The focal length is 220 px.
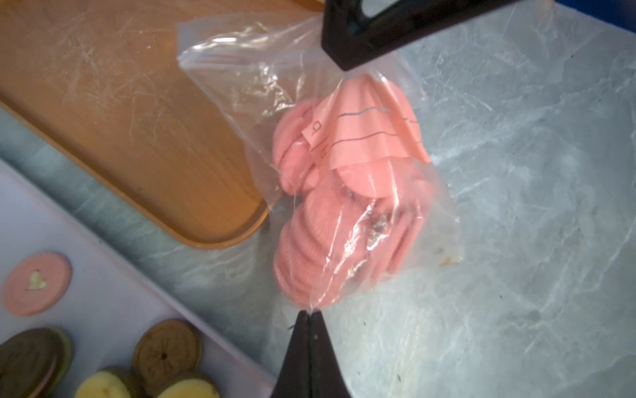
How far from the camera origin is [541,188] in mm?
172

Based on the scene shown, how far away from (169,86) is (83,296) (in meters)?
0.142

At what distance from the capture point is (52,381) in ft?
0.326

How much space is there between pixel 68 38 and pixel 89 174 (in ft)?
0.404

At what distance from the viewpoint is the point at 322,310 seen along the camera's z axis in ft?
0.435

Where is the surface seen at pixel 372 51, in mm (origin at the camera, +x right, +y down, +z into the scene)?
(23, -51, 85)

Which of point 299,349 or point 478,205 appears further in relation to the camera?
point 478,205

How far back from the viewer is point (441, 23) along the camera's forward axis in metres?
0.066

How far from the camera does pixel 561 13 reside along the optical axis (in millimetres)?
247

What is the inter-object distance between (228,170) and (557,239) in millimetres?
238

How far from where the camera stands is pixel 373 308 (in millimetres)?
136

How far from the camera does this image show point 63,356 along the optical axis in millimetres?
106

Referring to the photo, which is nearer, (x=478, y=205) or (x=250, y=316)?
(x=250, y=316)

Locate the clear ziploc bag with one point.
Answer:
(241, 69)

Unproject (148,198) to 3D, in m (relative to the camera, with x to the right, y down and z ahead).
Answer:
(-0.105, 0.002, 0.145)

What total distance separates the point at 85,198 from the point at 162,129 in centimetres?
6.3

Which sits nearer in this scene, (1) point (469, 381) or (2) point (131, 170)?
(1) point (469, 381)

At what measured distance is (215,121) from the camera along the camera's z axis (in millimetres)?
166
